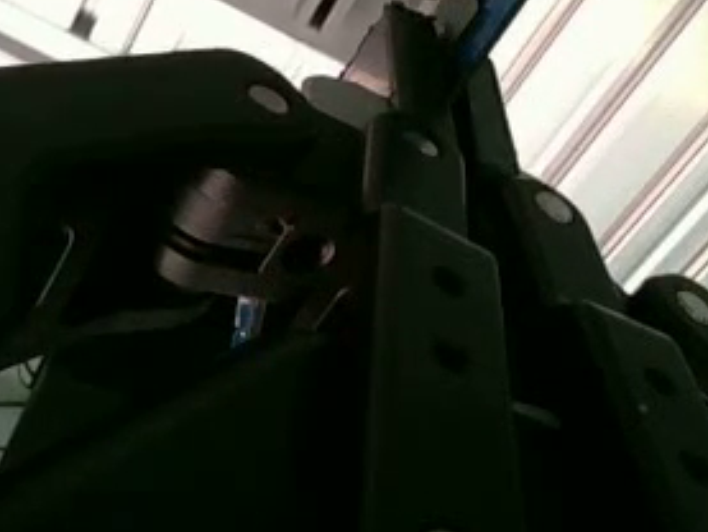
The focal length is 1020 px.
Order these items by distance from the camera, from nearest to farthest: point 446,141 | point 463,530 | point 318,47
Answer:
point 463,530 → point 446,141 → point 318,47

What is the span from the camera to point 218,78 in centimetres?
11.4

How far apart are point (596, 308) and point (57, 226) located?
5.5 centimetres

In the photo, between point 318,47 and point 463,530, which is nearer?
point 463,530

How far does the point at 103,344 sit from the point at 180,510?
4.1 centimetres

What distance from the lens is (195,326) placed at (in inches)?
4.57

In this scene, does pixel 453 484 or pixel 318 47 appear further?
pixel 318 47

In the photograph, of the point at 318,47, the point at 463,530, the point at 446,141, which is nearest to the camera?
the point at 463,530

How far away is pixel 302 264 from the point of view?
4.52 inches

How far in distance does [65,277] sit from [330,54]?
30.1 centimetres

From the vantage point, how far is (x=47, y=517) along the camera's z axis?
66mm

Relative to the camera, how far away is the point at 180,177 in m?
0.107

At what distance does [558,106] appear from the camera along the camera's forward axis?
1.322 feet

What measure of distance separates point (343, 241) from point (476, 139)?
4.1 centimetres

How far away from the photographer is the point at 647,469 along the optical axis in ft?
0.285

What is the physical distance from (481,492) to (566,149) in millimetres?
351

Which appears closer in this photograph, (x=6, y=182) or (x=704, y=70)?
(x=6, y=182)

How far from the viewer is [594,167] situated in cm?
41.9

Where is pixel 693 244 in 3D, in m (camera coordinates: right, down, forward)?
(0.147, -0.010, 0.438)

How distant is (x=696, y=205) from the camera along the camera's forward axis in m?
0.426

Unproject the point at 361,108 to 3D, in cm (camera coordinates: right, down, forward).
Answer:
(0.1, -2.2, 13.7)

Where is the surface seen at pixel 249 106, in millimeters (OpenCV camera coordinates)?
(-12, -18, 112)

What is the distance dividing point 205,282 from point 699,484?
0.178 ft
